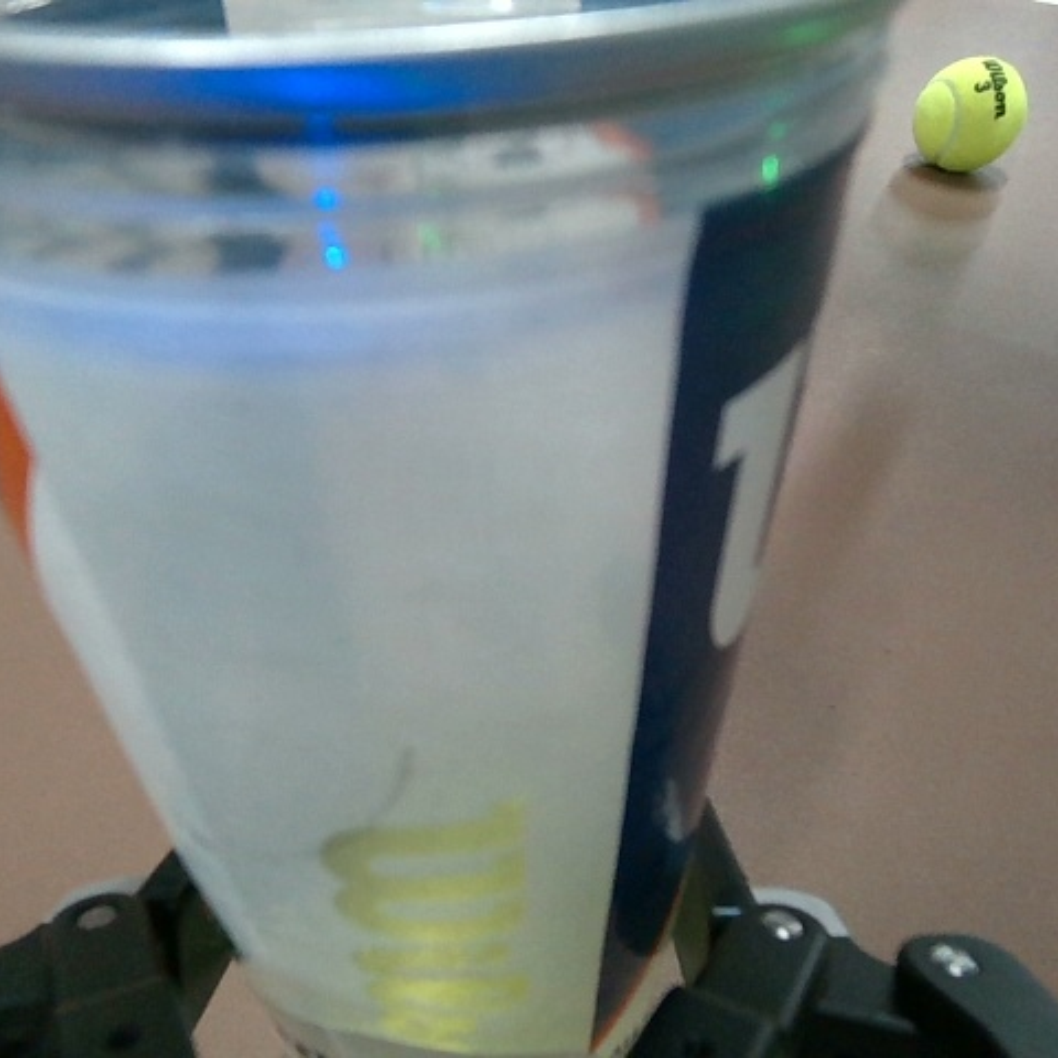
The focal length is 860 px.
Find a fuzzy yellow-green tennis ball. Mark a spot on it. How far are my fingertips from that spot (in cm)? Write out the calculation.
Where the fingertips would meet: pixel (464, 861), depth: about 16.4 cm
Fuzzy yellow-green tennis ball: pixel (968, 111), depth: about 54.6 cm
Ahead = object depth - fingertip depth = 54.6 - 16.4 = 38.2 cm
Right of the fingertips: about 30.1 cm
Down from the fingertips: about -33.8 cm
Straight-line distance = sqrt(ahead^2 + right^2 + down^2) = sqrt(38.2^2 + 30.1^2 + (-33.8)^2) = 59.2 cm
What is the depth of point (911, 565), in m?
0.314
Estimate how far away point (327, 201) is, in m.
0.062
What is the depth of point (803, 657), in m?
0.282
